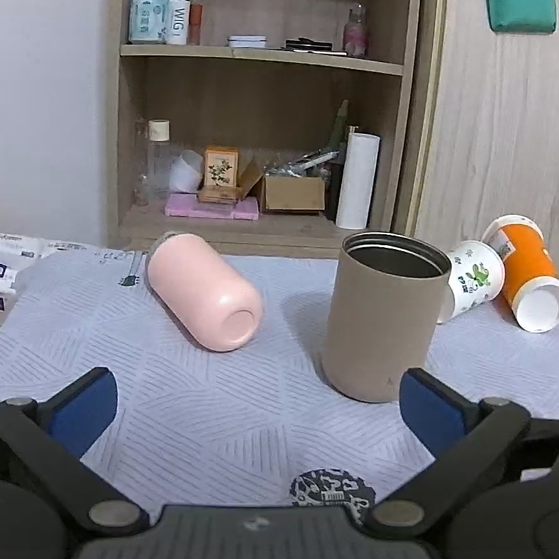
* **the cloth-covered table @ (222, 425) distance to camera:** 29.6 centimetres
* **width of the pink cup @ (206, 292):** 6.1 centimetres
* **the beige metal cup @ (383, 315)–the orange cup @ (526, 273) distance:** 24.3 centimetres
